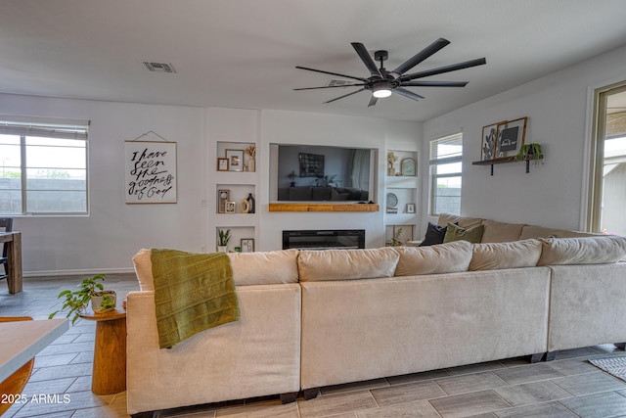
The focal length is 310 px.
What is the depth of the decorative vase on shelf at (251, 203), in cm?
509.4
